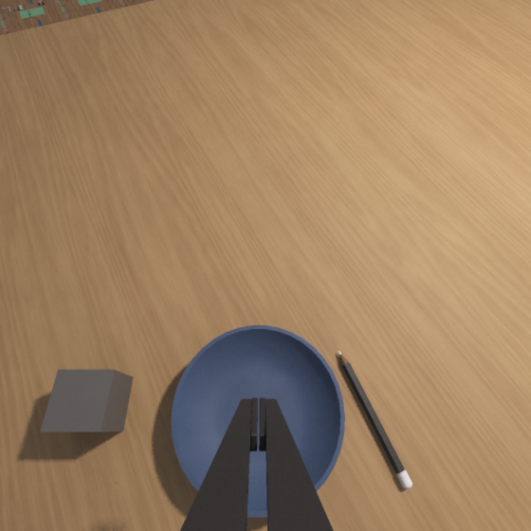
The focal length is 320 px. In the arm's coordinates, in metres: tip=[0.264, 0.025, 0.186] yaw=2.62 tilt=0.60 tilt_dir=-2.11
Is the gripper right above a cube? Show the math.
Cube: pixel (87, 401)
Spot straight below the gripper: (257, 413)
Error right in the image ≈ -0.110 m
Error up in the image ≈ 0.006 m
Image right, in the arm's axes = (cos(yaw), sin(yaw)) = (cos(2.62), sin(2.62)) = (-0.867, 0.498)
Image up, in the arm's axes = (-sin(yaw), cos(yaw)) = (-0.498, -0.867)
Move = error right × image right + error up × image up = -0.110 × (-0.867, 0.498) + 0.006 × (-0.498, -0.867) = (0.092, -0.060) m
Target = tip + move = (0.264, 0.025) + (0.092, -0.060) = (0.356, -0.035) m
Length of the move = √(0.092² + (-0.060)²) = 0.110 m
Lined up (within 0.02 m)? 0.110 ≥ 0.02, so no
